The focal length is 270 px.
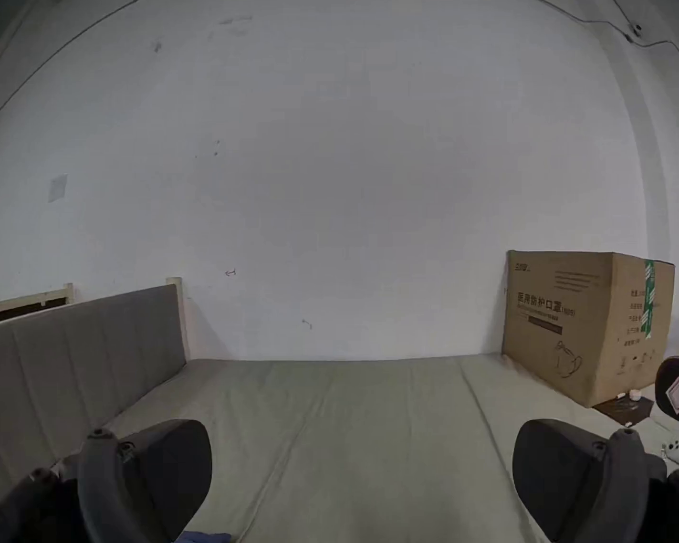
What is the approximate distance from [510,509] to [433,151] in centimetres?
127.3

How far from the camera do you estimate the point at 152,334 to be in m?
0.884

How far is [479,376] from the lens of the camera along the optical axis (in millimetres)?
881

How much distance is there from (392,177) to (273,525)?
3.965 ft

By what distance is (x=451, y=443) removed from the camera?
525 millimetres

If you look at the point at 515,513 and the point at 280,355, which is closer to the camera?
the point at 515,513

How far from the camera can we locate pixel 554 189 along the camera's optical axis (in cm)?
109.1

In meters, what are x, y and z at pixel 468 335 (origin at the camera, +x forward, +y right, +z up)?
(1.148, 0.604, -0.292)

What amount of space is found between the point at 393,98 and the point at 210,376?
4.724 ft

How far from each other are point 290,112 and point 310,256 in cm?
67.4

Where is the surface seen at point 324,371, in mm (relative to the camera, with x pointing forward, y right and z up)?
(1021, -62, -393)

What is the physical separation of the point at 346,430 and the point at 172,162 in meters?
1.370

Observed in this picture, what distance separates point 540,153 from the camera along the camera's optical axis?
3.538ft

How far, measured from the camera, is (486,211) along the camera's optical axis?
1116 mm

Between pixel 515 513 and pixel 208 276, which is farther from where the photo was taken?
pixel 208 276

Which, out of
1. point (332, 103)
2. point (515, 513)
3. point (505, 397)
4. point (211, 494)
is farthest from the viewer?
point (332, 103)

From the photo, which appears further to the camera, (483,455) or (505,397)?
(505,397)

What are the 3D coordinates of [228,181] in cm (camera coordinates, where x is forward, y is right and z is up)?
(112.8, -50.2, 41.2)

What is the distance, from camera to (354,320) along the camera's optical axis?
1.152 m

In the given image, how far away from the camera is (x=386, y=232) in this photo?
1.132 meters

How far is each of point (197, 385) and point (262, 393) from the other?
27.2cm

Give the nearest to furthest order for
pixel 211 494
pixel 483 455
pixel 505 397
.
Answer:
pixel 211 494, pixel 483 455, pixel 505 397

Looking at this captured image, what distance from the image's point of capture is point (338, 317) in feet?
3.781
